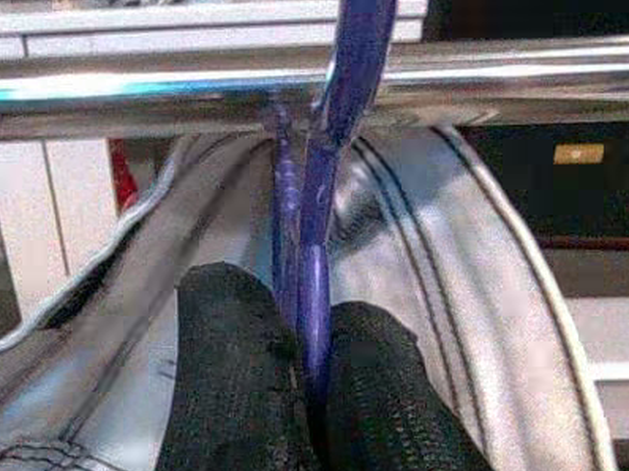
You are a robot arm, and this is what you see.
Q1. What's the 3D distance the spot at (370, 389) to the spot at (225, 220)? Use cm.
A1. Around 9.3 centimetres, point to point.

Q2. Pick the farther one: the spot at (225, 220) or the spot at (32, 199).
A2. The spot at (32, 199) lies farther out.

Q3. What's the distance to the spot at (117, 410) from the camera position? Use cm.
A3. 13.3 centimetres.

